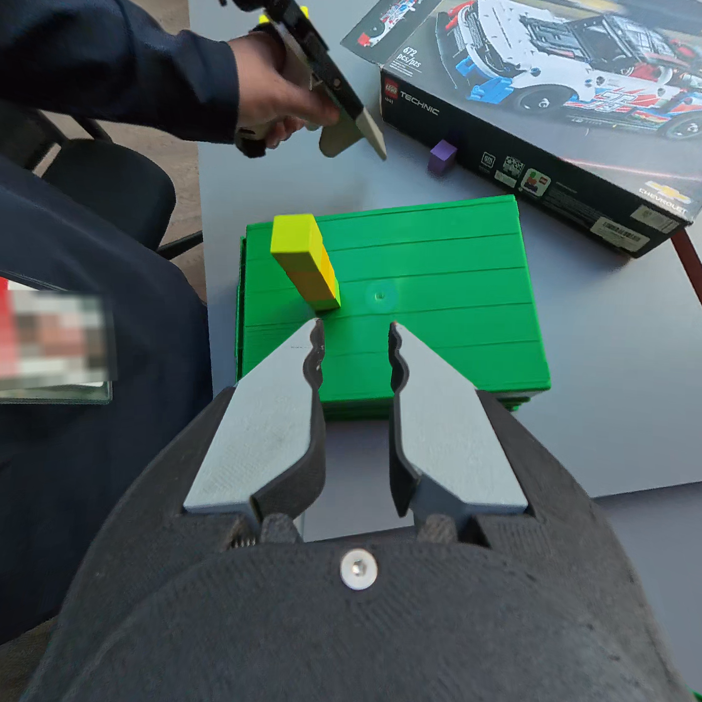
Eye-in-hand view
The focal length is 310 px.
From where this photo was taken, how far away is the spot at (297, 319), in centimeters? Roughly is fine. 29 centimeters
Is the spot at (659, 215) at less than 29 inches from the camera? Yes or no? yes
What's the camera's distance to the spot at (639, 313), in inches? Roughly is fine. 14 inches
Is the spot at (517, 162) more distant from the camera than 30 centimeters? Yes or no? yes
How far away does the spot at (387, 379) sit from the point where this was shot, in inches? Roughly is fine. 10 inches
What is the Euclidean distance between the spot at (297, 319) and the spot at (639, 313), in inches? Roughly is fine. 15 inches
